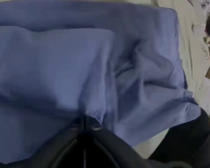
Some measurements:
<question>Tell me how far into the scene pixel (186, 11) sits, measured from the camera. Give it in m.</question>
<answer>About 0.459 m.</answer>
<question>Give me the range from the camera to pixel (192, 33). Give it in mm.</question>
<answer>About 482 mm from the camera.</answer>
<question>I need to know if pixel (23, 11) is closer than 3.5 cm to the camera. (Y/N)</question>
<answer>N.</answer>
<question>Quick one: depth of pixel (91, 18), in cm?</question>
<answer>12.4 cm.</answer>
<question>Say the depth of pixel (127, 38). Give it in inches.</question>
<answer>Estimated at 5.8 in.</answer>
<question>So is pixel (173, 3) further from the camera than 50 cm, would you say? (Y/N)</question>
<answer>N.</answer>
